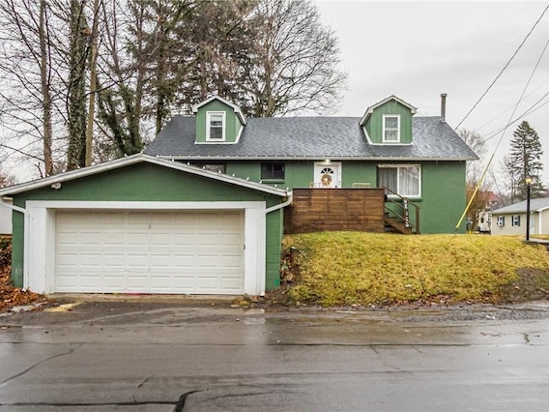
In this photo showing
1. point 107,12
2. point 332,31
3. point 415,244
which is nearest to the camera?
point 415,244

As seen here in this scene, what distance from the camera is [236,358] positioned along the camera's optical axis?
5.43 metres

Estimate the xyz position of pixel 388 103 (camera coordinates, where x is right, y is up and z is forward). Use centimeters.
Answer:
(510, 458, 1761)

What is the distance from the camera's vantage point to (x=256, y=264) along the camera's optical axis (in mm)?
9731

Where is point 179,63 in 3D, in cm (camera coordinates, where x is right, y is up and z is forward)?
(-531, 796, 2199)

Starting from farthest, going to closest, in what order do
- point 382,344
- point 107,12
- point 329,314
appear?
1. point 107,12
2. point 329,314
3. point 382,344

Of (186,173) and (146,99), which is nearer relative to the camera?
(186,173)

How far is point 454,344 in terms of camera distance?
6.10m

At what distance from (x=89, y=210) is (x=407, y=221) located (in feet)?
35.1

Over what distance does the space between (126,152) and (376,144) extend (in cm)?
1267

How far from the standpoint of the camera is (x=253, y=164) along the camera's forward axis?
1676 centimetres

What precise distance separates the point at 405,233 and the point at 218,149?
28.1 feet

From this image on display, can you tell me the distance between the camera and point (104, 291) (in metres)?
10.1

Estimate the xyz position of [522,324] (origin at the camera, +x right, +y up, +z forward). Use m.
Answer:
(4.77, -2.28, 7.52)

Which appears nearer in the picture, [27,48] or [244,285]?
[244,285]

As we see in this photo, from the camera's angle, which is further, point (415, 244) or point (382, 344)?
point (415, 244)

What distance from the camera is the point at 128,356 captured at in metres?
5.50

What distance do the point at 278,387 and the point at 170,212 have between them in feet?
22.3

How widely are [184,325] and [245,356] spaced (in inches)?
88.6

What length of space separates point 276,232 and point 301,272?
1391mm

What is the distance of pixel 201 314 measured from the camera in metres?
8.23

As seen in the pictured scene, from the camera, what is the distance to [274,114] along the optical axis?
26579 millimetres

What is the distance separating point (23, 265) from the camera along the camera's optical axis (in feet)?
32.2
